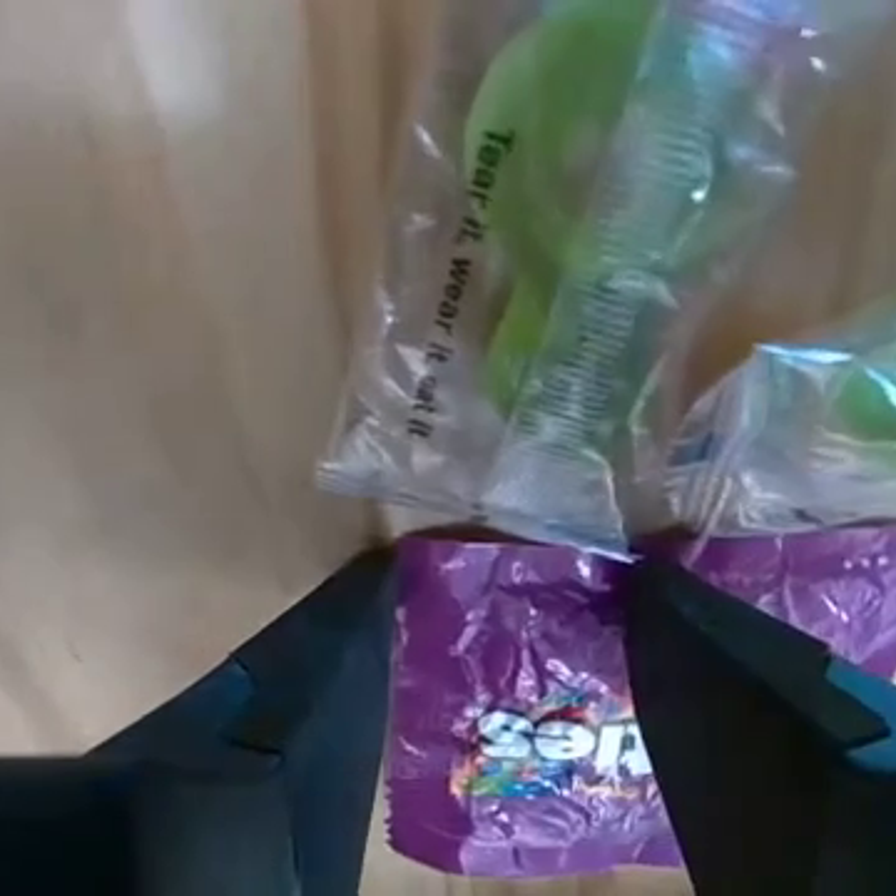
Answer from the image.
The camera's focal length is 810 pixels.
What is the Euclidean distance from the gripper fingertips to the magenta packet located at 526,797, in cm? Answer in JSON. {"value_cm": 3.8}
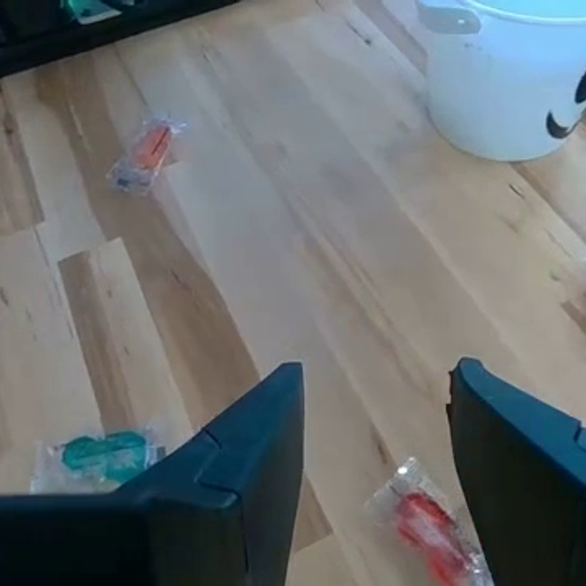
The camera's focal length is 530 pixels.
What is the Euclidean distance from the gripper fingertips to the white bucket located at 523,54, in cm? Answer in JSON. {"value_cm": 25.8}
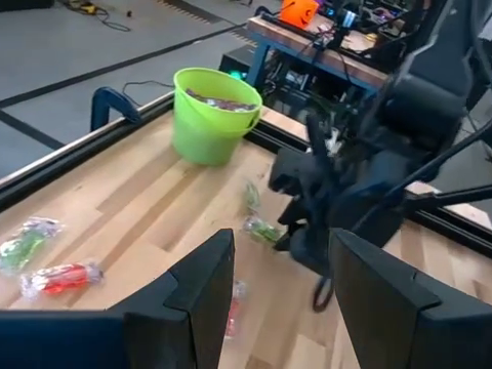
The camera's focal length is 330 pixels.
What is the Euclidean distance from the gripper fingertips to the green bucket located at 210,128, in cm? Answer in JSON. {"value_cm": 41.7}
